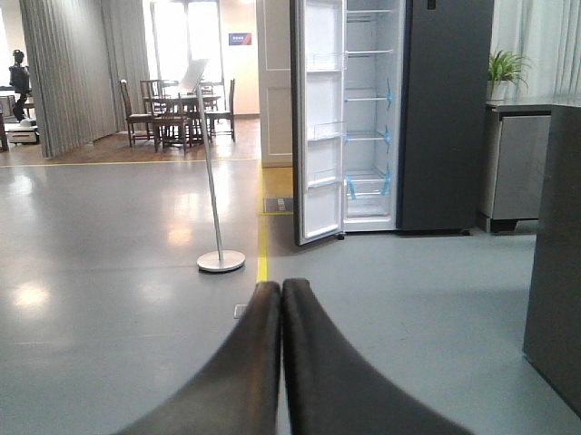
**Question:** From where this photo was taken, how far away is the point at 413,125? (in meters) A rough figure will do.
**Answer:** 2.7

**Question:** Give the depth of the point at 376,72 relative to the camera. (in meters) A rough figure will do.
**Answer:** 3.1

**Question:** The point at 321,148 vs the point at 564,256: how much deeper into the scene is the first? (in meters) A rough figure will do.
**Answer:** 1.2

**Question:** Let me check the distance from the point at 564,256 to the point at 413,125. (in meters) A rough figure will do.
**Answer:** 1.4

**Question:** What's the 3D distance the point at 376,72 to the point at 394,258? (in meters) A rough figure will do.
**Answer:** 1.3

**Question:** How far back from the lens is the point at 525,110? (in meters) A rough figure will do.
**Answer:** 2.7

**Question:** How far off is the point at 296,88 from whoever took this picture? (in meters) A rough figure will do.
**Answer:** 2.4

